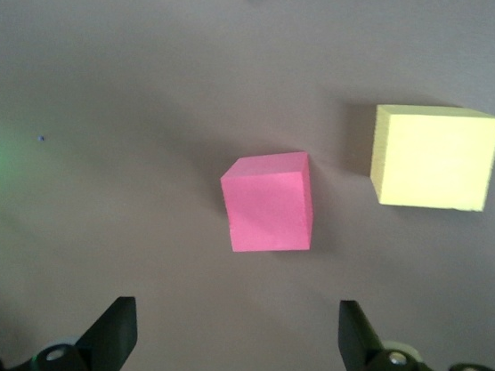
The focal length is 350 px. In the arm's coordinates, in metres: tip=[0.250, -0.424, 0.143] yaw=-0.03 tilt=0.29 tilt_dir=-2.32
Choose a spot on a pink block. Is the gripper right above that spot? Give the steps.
Pink block: pixel (266, 188)
Going straight down, the gripper lands at: (270, 234)
Error right in the picture ≈ -0.003 m
Error up in the picture ≈ 0.035 m
Picture right, in the arm's axes = (cos(yaw), sin(yaw)) = (cos(-0.03), sin(-0.03)) = (1.000, -0.030)
Picture up, in the arm's axes = (-sin(yaw), cos(yaw)) = (0.030, 1.000)
Move = error right × picture right + error up × picture up = -0.003 × (1.000, -0.030) + 0.035 × (0.030, 1.000) = (-0.002, 0.035) m
Target = tip + move = (0.250, -0.424) + (-0.002, 0.035) = (0.248, -0.389) m
Length of the move = √((-0.002)² + 0.035²) = 0.035 m
Lined up (within 0.02 m)? 0.035 ≥ 0.02, so no
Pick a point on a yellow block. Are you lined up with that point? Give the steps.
Yellow block: pixel (434, 151)
Going straight down, the gripper lands at: (270, 234)
Error right in the picture ≈ 0.102 m
Error up in the picture ≈ 0.064 m
Picture right, in the arm's axes = (cos(yaw), sin(yaw)) = (cos(-0.03), sin(-0.03)) = (1.000, -0.030)
Picture up, in the arm's axes = (-sin(yaw), cos(yaw)) = (0.030, 1.000)
Move = error right × picture right + error up × picture up = 0.102 × (1.000, -0.030) + 0.064 × (0.030, 1.000) = (0.104, 0.061) m
Target = tip + move = (0.250, -0.424) + (0.104, 0.061) = (0.354, -0.363) m
Length of the move = √(0.104² + 0.061²) = 0.121 m
Lined up (within 0.02 m)? 0.121 ≥ 0.02, so no
